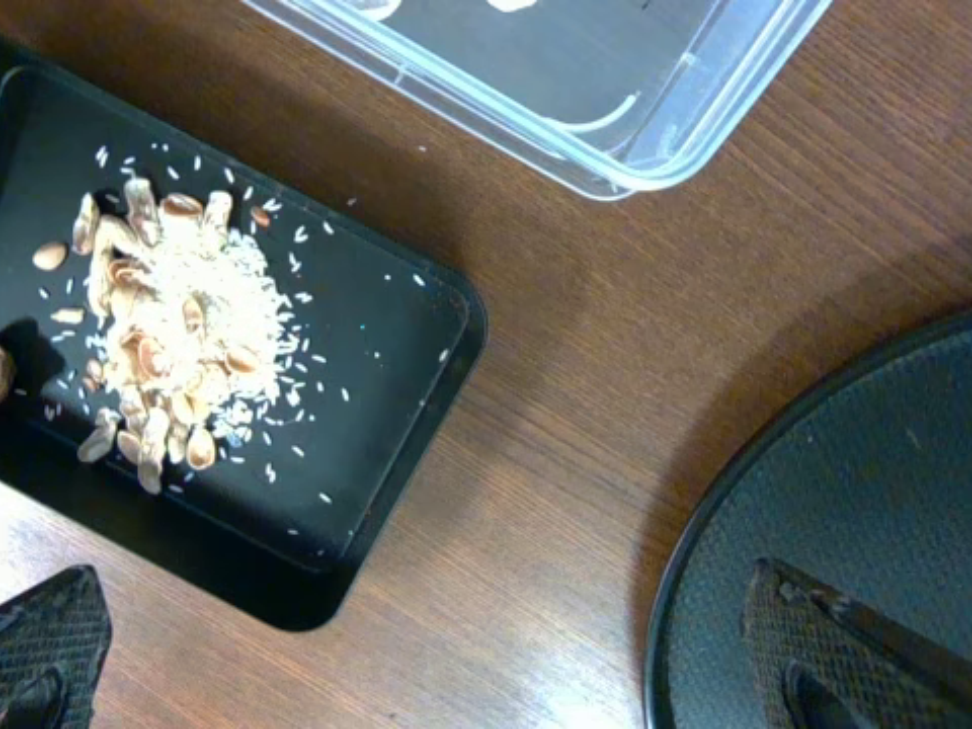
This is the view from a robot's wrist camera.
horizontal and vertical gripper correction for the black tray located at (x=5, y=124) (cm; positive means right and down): (-20, -4)
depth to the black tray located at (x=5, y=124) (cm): 31
